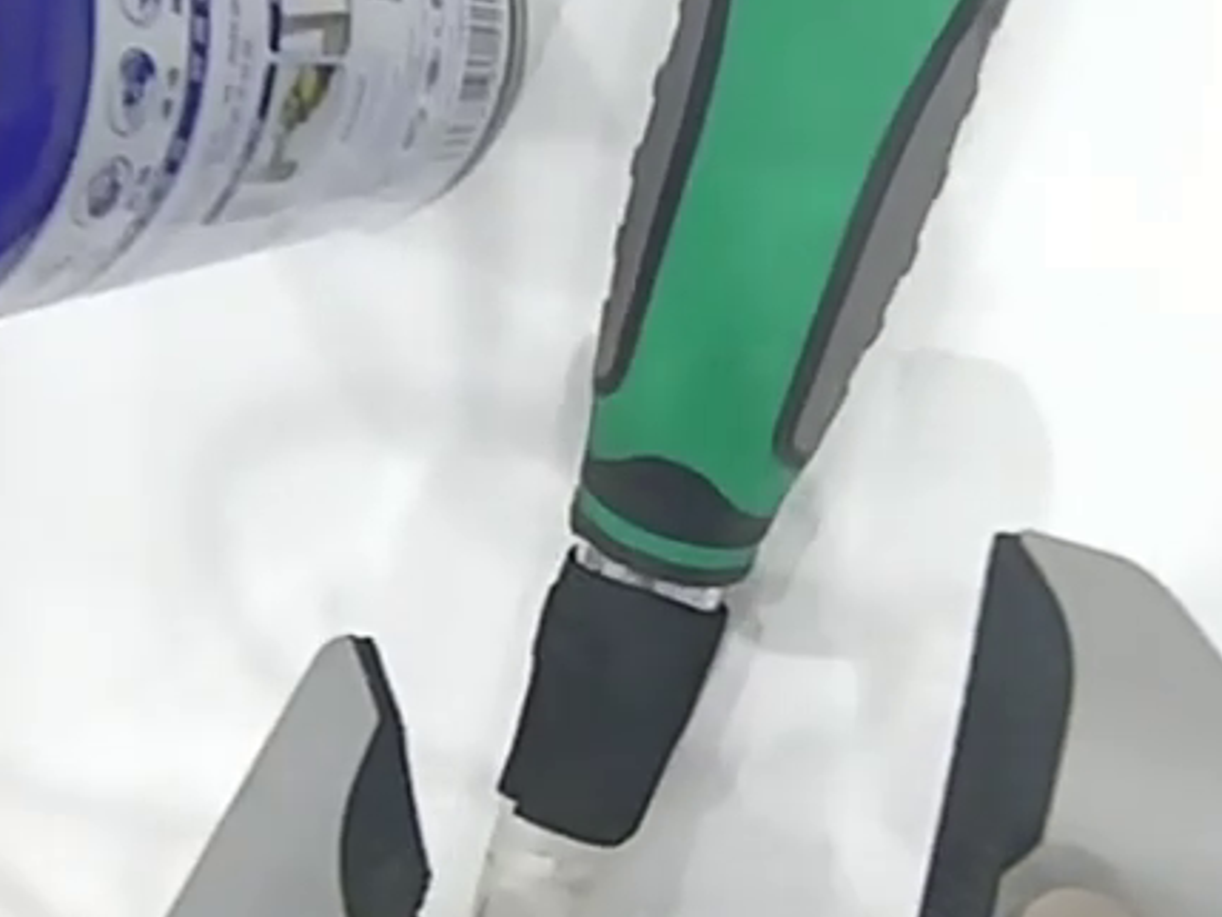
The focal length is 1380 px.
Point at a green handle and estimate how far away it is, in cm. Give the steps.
Location: (841, 7)
Edges: (659, 79), (943, 174)
Size in the image = √((943 - 659)² + (174 - 79)²) = 299 px
Actual size ≈ 3.0 cm
Distance from the camera = focal length · actual size / size in the image = 1380 · 3.0 / 299 = 13.8 cm
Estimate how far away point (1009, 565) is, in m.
0.114
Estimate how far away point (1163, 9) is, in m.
0.145
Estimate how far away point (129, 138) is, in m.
0.085
